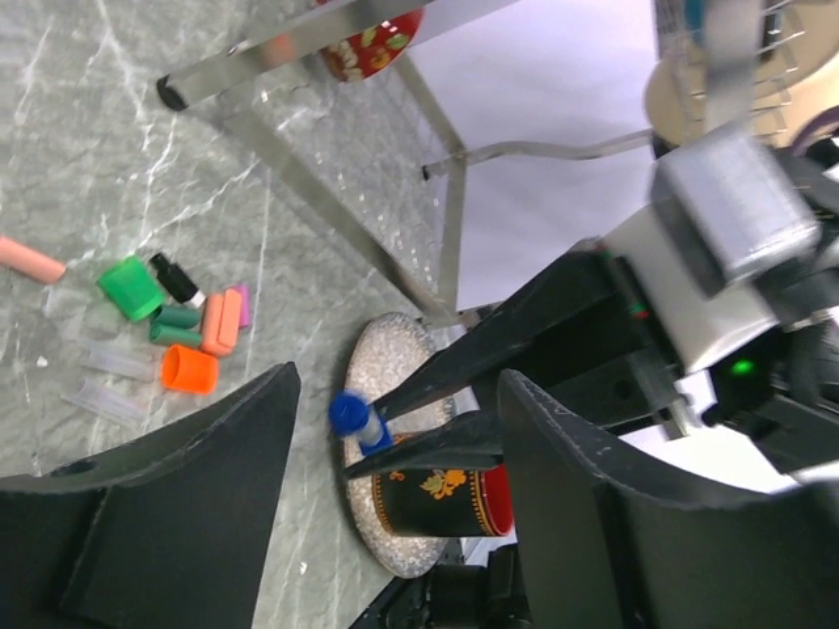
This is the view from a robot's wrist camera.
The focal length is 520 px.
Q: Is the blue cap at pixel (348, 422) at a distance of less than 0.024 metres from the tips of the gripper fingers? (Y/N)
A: N.
